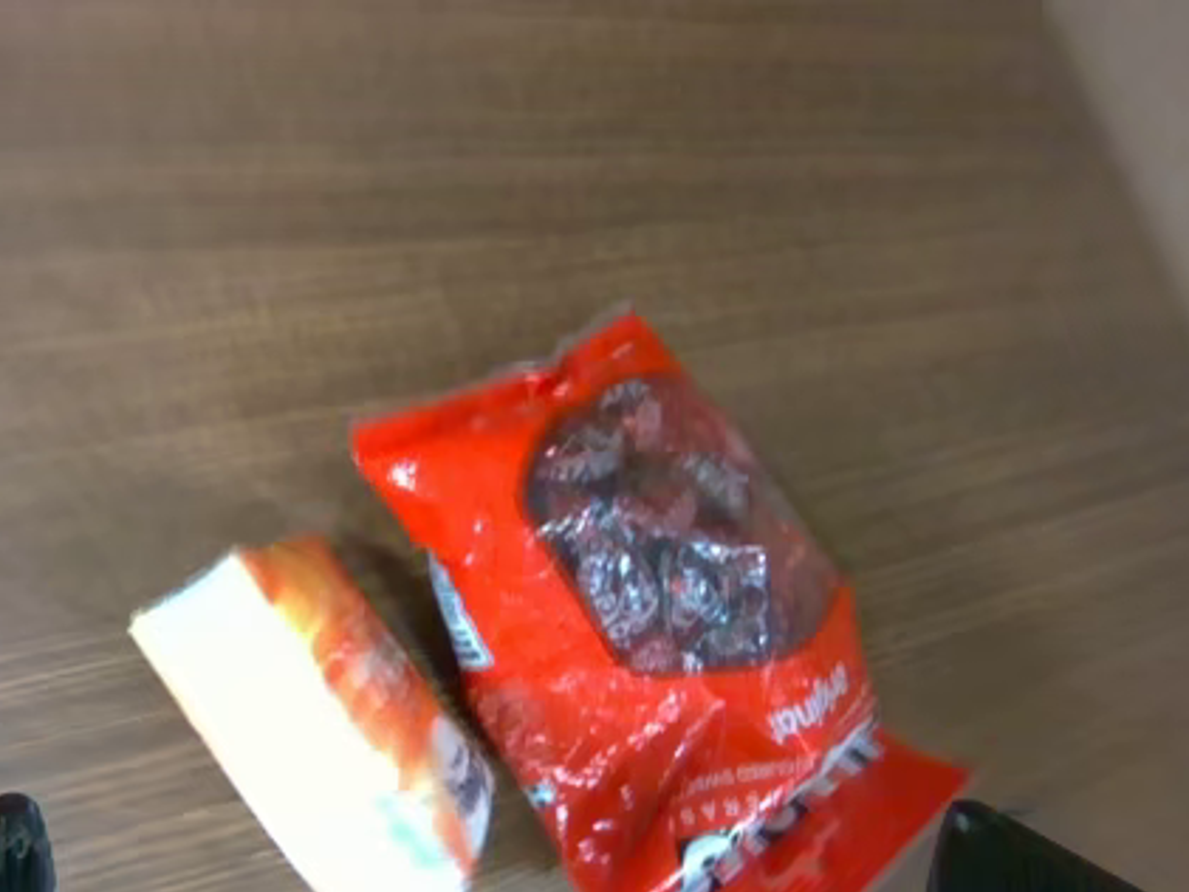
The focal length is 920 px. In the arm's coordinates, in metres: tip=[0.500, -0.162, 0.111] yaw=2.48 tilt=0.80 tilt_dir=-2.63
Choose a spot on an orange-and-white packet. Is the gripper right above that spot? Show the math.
Orange-and-white packet: pixel (360, 772)
Where the gripper would land: (338, 819)
Error right in the image: about 0.002 m
Error up in the image: about 0.008 m
Image right, in the arm's axes = (cos(yaw), sin(yaw)) = (cos(2.48), sin(2.48)) = (-0.789, 0.614)
Image up, in the arm's axes = (-sin(yaw), cos(yaw)) = (-0.614, -0.789)
Move = error right * image right + error up * image up = 0.002 * (-0.789, 0.614) + 0.008 * (-0.614, -0.789) = (-0.006, -0.005) m
New position = tip + move = (0.500, -0.162) + (-0.006, -0.005) = (0.494, -0.167) m
Distance to move = sqrt((-0.006)^2 + (-0.005)^2) = 0.008 m
Lined up (within 0.02 m)? 0.008 < 0.02, so yes
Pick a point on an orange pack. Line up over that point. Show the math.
Orange pack: pixel (642, 588)
Where the gripper would land: (338, 819)
Error right in the image: about 0.068 m
Error up in the image: about 0.048 m
Image right, in the arm's axes = (cos(yaw), sin(yaw)) = (cos(2.48), sin(2.48)) = (-0.789, 0.614)
Image up, in the arm's axes = (-sin(yaw), cos(yaw)) = (-0.614, -0.789)
Move = error right * image right + error up * image up = 0.068 * (-0.789, 0.614) + 0.048 * (-0.614, -0.789) = (-0.083, 0.004) m
New position = tip + move = (0.500, -0.162) + (-0.083, 0.004) = (0.417, -0.158) m
Distance to move = sqrt((-0.083)^2 + 0.004^2) = 0.083 m
Lined up to begin with (within 0.02 m)? 0.083 >= 0.02, so no
